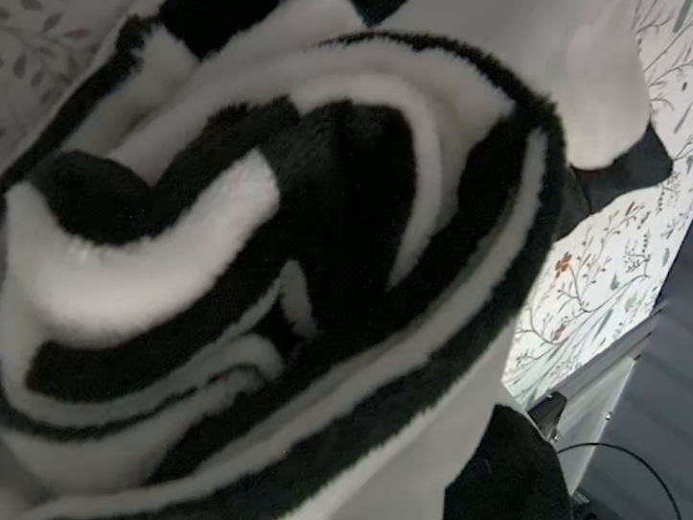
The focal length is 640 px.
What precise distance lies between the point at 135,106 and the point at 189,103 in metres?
0.015

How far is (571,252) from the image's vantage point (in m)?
0.419

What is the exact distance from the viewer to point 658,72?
37.5 cm

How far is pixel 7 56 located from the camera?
0.426 ft

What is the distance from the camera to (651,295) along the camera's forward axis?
61.9 centimetres

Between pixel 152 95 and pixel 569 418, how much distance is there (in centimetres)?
56.7

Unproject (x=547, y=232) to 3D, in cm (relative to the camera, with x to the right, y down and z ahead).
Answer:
(3.0, -0.4, 9.9)

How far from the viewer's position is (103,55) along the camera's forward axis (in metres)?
0.139

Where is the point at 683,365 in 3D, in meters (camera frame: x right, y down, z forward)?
(0.347, 0.099, 0.686)

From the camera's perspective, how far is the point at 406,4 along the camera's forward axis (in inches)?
6.22

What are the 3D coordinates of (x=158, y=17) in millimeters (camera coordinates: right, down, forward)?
(-42, -51, 140)

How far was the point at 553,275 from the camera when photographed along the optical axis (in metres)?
0.415

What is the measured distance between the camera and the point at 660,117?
0.416m

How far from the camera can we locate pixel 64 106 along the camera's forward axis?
137mm
